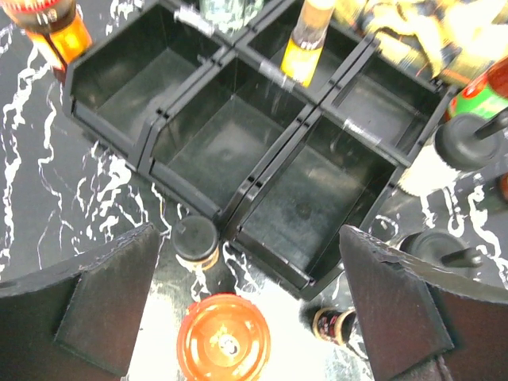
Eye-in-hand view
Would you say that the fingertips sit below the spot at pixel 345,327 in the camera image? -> No.
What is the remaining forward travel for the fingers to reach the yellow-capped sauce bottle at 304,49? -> Roughly 25.1 cm.
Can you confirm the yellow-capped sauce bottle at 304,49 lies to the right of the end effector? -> Yes.
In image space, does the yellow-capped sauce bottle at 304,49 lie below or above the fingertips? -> Above.
